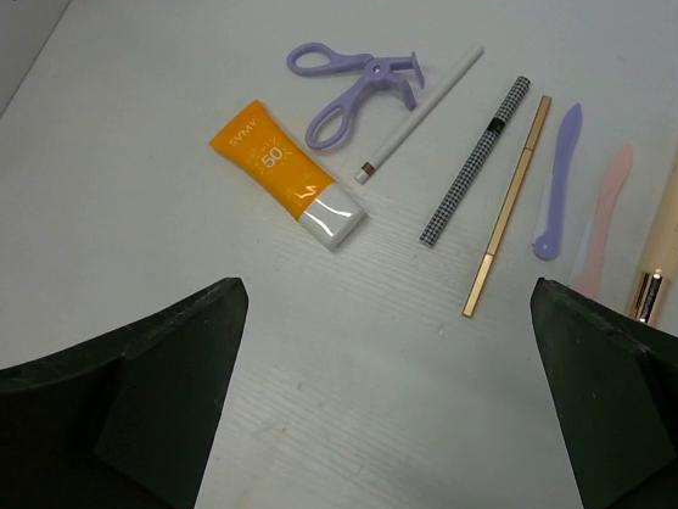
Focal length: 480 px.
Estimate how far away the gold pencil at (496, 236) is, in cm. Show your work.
Actual span ≈ 15.2 cm
Edge pixels: (466, 317), (548, 96)
Apparent span = √((548 − 466)² + (317 − 96)²) = 236 px
Depth = focal length × actual span / apparent span = 480 × 15.2 / 236 = 30.9 cm
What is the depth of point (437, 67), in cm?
33.1
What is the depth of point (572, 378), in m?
0.115
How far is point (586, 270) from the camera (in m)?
0.286
